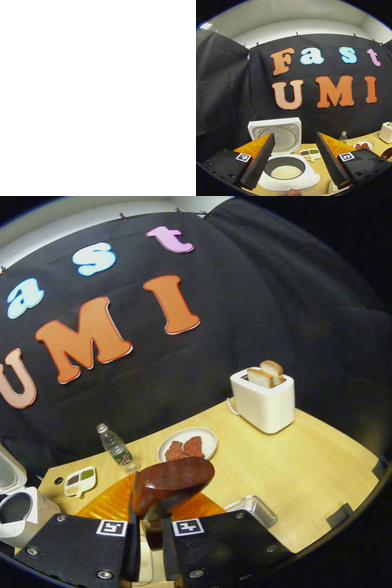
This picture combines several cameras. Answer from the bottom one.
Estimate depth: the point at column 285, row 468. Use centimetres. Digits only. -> 37.1
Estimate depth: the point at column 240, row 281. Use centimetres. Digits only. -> 70.3
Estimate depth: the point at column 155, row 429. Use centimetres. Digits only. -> 81.2
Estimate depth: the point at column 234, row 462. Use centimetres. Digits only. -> 46.2
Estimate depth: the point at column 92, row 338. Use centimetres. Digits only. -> 59.4
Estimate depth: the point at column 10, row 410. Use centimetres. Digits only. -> 51.1
